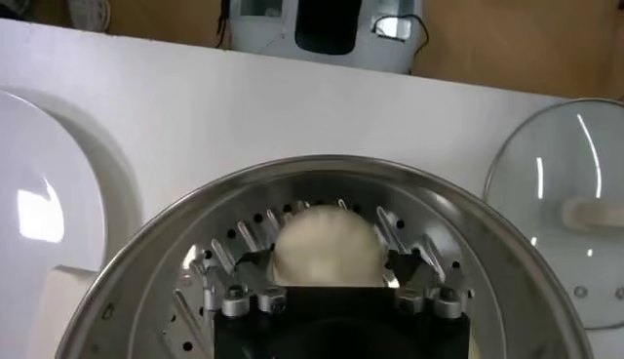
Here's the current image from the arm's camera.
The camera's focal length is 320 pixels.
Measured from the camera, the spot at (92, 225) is 13.8 inches away.
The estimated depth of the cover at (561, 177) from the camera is 16.0 inches.
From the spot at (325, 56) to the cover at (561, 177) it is 25.9 inches.
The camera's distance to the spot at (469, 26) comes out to 46.6 inches.
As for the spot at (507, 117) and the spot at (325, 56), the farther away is the spot at (325, 56).
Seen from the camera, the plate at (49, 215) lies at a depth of 14.3 inches.
